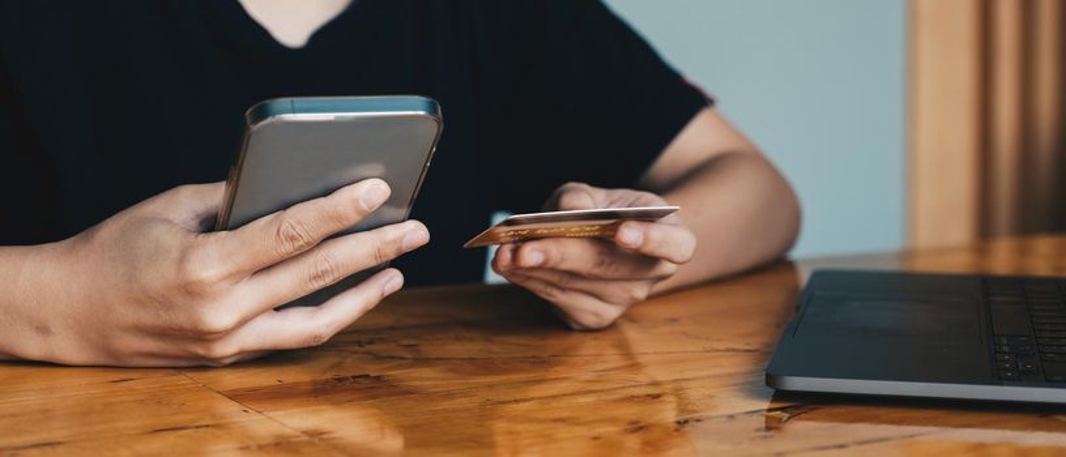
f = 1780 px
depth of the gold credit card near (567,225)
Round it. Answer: 72 centimeters
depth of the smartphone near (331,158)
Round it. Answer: 64 centimeters
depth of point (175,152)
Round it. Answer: 92 centimeters
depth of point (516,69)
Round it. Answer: 105 centimeters
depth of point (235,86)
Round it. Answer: 93 centimeters
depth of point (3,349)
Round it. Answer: 70 centimeters
